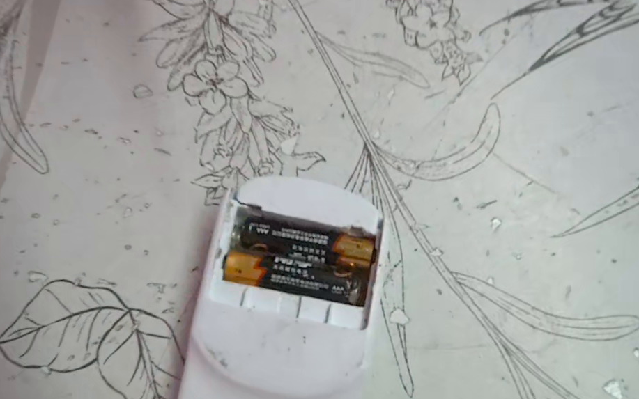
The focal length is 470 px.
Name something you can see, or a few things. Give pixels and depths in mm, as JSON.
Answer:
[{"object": "batteries", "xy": [302, 262], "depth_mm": 148}]

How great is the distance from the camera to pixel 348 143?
174 mm

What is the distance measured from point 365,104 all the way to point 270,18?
1.94 inches

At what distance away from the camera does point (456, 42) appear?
18.5 cm

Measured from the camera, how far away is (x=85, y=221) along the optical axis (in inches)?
6.66

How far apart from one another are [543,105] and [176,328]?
6.02 inches

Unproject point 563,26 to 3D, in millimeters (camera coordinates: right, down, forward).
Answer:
(96, -63, 185)

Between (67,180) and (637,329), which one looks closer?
(637,329)

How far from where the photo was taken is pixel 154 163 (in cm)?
17.4

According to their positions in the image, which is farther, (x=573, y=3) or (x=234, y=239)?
(x=573, y=3)

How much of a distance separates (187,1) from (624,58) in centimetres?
17.1

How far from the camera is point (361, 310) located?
14.2 centimetres

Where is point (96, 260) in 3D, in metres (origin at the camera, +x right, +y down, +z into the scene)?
(-0.076, 0.020, 0.165)

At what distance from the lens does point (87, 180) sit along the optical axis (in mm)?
173

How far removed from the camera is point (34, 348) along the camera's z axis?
0.158 meters

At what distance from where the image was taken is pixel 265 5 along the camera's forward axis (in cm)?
19.1

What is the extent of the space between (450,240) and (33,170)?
5.87 inches
